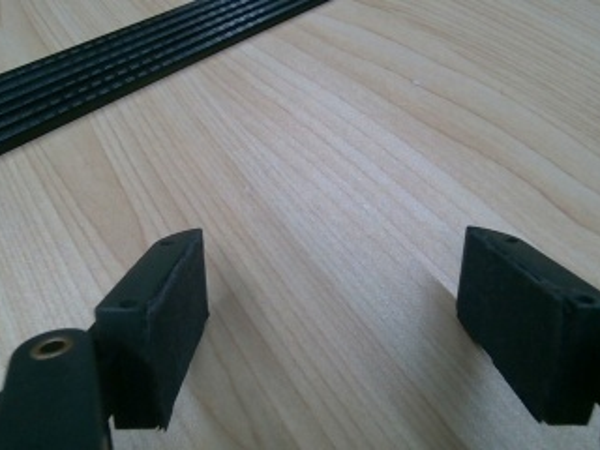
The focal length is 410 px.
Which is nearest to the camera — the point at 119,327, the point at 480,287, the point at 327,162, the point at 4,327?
the point at 119,327

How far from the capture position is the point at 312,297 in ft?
0.350

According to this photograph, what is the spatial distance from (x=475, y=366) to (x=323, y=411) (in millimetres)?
38

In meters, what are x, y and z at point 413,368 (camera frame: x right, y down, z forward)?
(0.027, 0.034, 0.097)

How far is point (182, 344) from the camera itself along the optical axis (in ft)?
0.245

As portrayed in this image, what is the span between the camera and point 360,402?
0.307ft

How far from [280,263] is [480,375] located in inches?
2.23

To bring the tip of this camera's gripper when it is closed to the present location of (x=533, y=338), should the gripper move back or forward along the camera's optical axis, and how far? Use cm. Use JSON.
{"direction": "back", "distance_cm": 4.5}

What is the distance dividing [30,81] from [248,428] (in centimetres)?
13.9

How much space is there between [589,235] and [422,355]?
63 millimetres

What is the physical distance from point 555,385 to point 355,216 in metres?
0.067

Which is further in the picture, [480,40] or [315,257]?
[480,40]

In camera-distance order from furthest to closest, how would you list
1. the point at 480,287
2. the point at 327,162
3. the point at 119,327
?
the point at 327,162, the point at 480,287, the point at 119,327

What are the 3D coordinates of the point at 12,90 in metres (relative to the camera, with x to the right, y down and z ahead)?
(-0.101, -0.047, 0.141)

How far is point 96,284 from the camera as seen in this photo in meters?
0.108

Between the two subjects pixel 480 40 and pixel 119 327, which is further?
pixel 480 40

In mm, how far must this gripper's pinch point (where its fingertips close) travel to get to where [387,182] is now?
30

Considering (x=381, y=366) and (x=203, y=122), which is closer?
(x=381, y=366)

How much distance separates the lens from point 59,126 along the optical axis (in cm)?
13.7

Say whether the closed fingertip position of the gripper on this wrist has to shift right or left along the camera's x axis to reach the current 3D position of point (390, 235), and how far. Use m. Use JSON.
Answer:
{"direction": "right", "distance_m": 0.018}

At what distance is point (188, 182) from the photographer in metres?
0.126

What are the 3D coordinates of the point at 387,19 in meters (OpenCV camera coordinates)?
(0.036, -0.085, 0.168)

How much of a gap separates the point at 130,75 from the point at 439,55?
0.381ft

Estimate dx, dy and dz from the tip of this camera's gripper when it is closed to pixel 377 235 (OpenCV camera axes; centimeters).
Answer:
(1.4, -0.4, 0.4)

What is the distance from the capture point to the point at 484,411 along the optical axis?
9.3cm

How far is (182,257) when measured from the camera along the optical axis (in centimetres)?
7.7

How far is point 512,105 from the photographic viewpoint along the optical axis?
143mm
